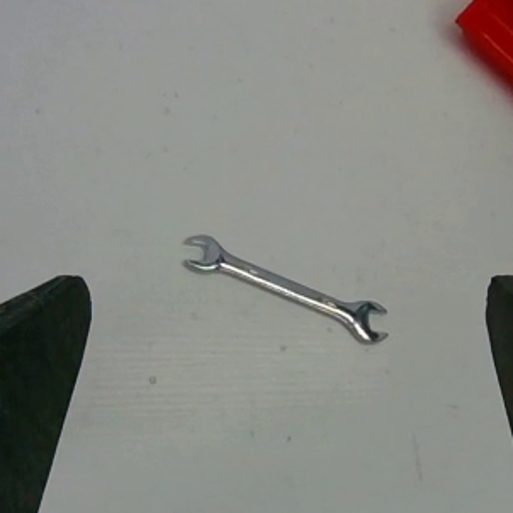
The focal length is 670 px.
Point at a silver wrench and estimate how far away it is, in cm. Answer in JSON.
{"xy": [350, 313], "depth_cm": 44.8}
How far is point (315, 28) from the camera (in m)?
0.538
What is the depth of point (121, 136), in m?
0.435
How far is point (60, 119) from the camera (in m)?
0.424
